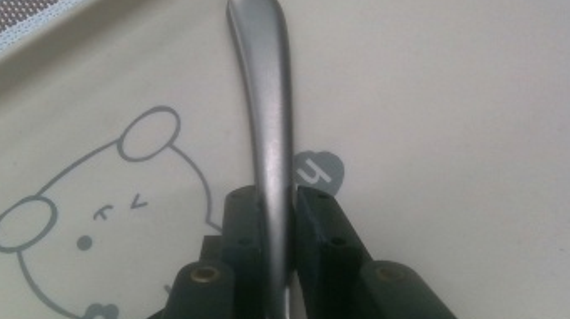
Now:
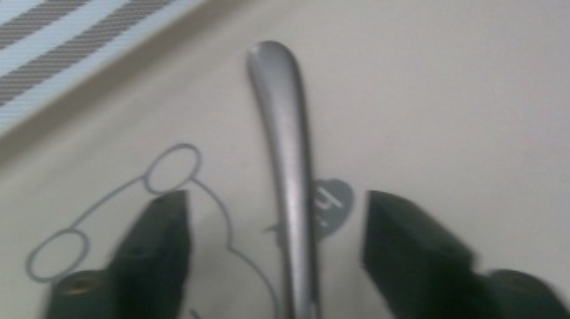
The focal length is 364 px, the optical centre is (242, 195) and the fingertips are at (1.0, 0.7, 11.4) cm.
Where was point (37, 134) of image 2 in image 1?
out of view
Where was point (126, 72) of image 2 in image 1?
[98, 22]
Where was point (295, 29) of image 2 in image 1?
out of view
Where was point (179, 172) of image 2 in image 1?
[157, 138]
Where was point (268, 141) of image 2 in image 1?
[252, 106]
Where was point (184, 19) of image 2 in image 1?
out of view
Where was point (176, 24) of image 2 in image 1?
out of view
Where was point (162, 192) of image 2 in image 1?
[138, 160]
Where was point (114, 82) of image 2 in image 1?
[85, 33]
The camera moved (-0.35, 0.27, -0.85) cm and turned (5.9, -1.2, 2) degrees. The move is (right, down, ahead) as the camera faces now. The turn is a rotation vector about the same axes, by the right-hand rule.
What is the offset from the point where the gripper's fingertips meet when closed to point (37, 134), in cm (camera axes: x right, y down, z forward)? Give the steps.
Same point in image 1: out of view, so can't triangulate
Estimated depth: about 12.3 cm
Right of the camera = (x - centre x) * depth / focal length = (37 - 242) * 12.3 / 364 = -6.9 cm
Down from the camera = (y - centre y) * depth / focal length = (134 - 195) * 12.3 / 364 = -2.1 cm
From the fingertips = (right, down, depth) - fingertips = (-6.9, -2.1, 12.3) - (1.0, 0.7, 11.4) = (-7.9, -2.8, 0.9) cm
Is that point where the fingertips would close? no
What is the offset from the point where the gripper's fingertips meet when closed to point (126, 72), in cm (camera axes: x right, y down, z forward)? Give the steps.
Same point in image 1: (98, 22)
Lens distortion: small
With the camera's turn undone = (98, 22) rotated by (-5.9, 1.2, -2) degrees = (107, 72)
Parallax in x = 107 - 126 = -19 px
Pixels from centre = 107 - 242 = -135 px
Depth = (focal length * move right - pixels from centre * move ahead) / parallax = (364 * (-0.35) - (-135) * (-0.85)) / (-19) = (-127.4 - 114.75) / (-19) = -242.15 / (-19) = 12.7 cm
Right of the camera = (x - centre x) * depth / focal length = (126 - 242) * 12.7 / 364 = -4.0 cm
Down from the camera = (y - centre y) * depth / focal length = (72 - 195) * 12.7 / 364 = -4.3 cm
From the fingertips = (right, down, depth) - fingertips = (-4.0, -4.3, 12.7) - (1.0, 0.7, 11.4) = (-5.0, -5.0, 1.3) cm
Is that point where the fingertips would close? no
